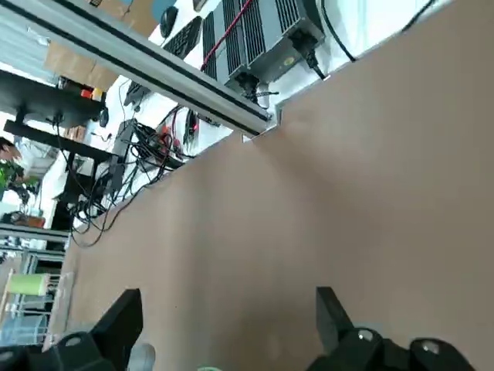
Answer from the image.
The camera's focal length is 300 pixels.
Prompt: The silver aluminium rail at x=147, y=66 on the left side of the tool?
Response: yes

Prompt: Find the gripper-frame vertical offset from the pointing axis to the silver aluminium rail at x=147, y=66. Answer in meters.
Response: Move 0.168 m up.

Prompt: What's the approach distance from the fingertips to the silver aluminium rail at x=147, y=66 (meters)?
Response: The silver aluminium rail at x=147, y=66: 0.202 m.

